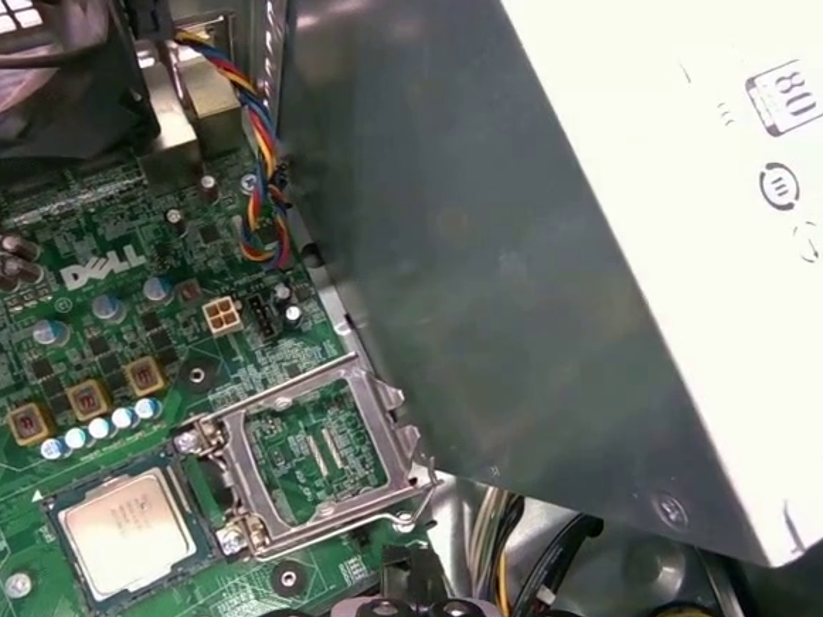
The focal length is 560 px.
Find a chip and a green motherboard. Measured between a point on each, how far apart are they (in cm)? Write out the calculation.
Chip: pixel (88, 399), depth ~ 17.6 cm
Green motherboard: pixel (75, 562), depth ~ 17.3 cm
Offset across the image ~ 5.1 cm
Depth offset = 17.6 - 17.3 = 0.3 cm
Distance = sqrt(offset across the image**2 + depth offset**2) = sqrt(5.1**2 + 0.3**2) = 5.1 cm
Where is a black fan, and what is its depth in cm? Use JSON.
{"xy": [34, 88], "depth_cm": 13.2}
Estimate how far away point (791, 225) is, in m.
0.072
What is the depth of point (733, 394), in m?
0.067
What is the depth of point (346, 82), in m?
0.123
